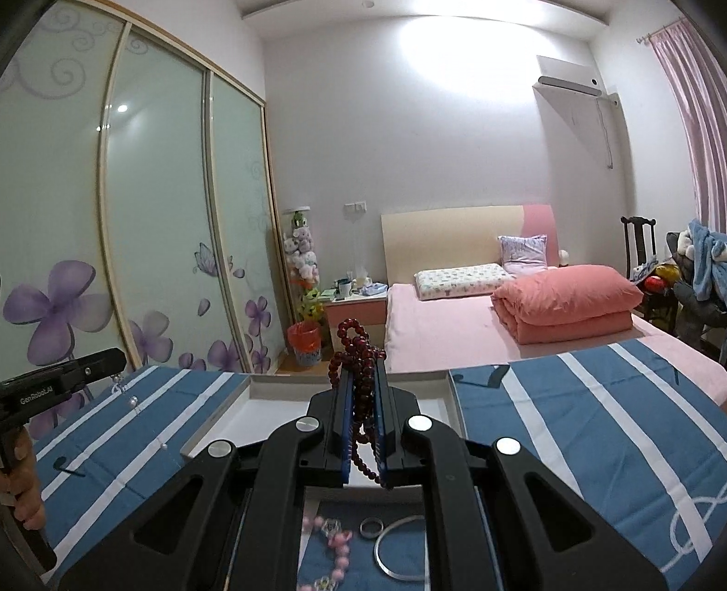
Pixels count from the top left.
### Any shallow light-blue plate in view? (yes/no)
No.

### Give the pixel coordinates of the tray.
(451, 403)

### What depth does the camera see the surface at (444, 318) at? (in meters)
1.49 m.

